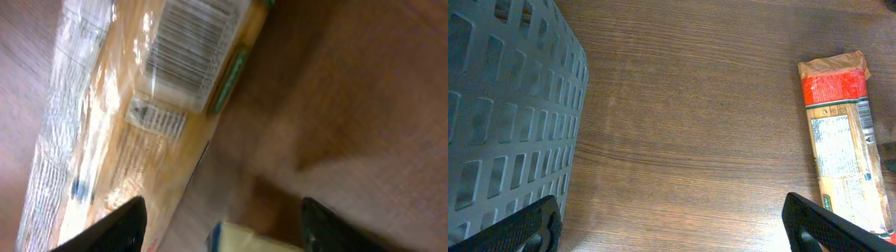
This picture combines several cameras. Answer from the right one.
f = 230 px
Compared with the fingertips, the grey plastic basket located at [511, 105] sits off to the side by 125 millimeters left.
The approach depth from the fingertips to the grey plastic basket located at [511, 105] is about 93 millimeters.
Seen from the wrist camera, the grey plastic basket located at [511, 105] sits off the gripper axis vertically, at 10 millimeters up.
